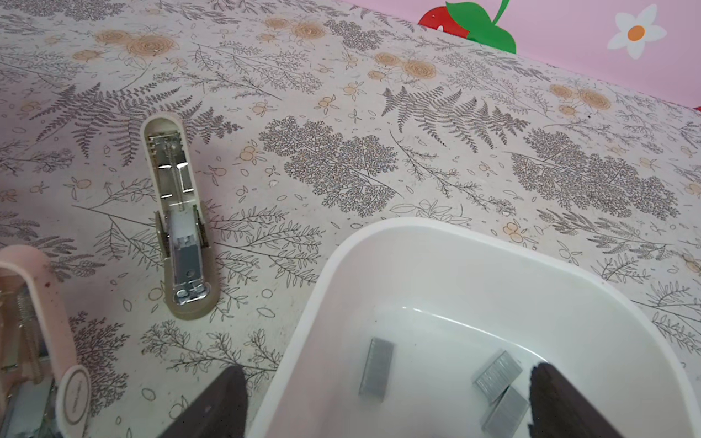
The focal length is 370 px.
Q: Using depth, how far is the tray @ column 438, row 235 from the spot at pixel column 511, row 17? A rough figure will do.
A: 42cm
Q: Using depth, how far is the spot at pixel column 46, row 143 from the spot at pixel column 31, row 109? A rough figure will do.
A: 5cm
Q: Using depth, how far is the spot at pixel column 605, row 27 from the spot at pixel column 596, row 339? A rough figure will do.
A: 43cm
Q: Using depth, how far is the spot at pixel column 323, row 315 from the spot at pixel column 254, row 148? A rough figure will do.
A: 19cm
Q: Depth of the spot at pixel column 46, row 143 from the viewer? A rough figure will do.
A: 30cm
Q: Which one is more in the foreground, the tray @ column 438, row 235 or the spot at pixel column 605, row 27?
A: the tray @ column 438, row 235
